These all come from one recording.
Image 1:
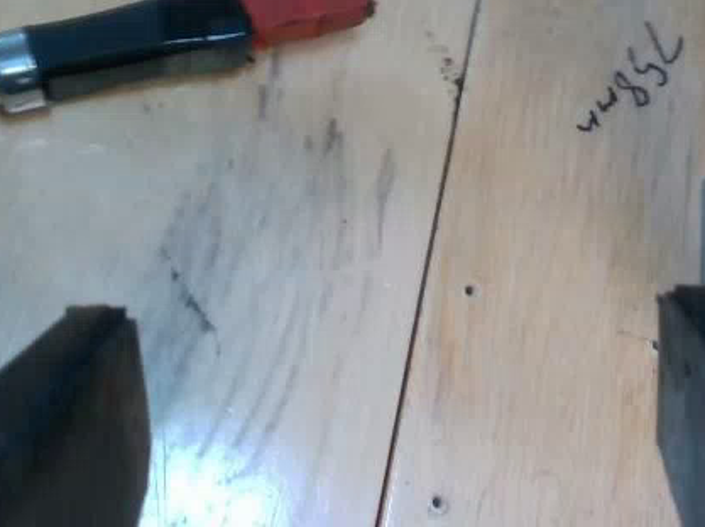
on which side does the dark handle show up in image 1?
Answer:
left
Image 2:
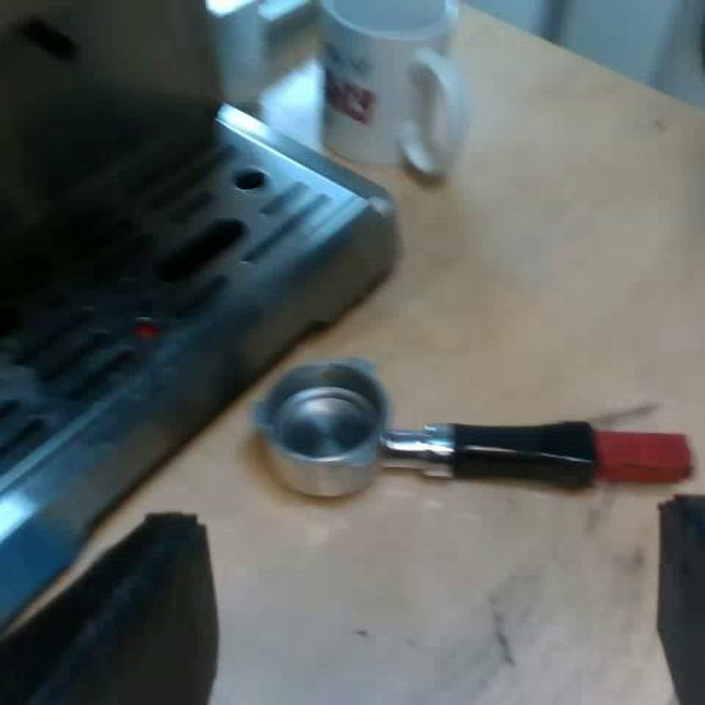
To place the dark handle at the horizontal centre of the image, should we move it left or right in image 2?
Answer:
left
